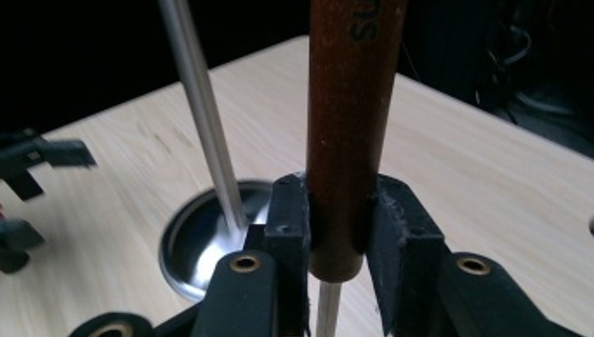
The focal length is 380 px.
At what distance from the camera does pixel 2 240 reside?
9.57 inches

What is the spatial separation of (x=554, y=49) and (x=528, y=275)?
155.1 centimetres

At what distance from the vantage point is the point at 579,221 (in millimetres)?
336

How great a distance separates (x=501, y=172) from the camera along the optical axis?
38.7 centimetres

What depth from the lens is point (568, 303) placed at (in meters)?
0.281

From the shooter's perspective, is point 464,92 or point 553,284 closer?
point 553,284

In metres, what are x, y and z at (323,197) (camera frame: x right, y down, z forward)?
(0.006, 0.007, 0.087)

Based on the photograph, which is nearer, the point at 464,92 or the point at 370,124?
the point at 370,124

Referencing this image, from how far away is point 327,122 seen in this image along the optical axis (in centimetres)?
7.8

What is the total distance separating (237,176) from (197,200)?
0.057 metres

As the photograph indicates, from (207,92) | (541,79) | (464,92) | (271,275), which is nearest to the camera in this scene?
(271,275)

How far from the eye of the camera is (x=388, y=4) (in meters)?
0.066

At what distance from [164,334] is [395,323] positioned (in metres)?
0.044

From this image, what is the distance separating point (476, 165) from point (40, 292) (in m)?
0.433

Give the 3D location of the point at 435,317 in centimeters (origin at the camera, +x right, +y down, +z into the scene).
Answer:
(2.6, 2.8, 7.1)

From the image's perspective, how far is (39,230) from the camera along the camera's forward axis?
0.380m

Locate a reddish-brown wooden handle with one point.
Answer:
[356,98]

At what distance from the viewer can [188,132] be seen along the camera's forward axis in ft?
1.588
